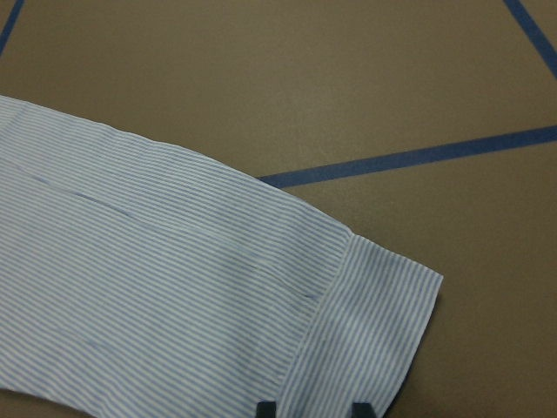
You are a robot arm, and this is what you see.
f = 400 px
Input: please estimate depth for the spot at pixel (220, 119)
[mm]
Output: 257 millimeters.
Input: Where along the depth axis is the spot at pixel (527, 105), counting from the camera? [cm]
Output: 22.5 centimeters.
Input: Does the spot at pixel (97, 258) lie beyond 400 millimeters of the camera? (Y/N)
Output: N.
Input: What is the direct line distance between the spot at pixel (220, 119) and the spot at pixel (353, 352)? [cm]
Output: 16.1 centimeters.
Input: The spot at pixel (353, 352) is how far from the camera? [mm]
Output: 170 millimeters.
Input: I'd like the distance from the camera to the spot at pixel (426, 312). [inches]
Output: 6.9 inches.
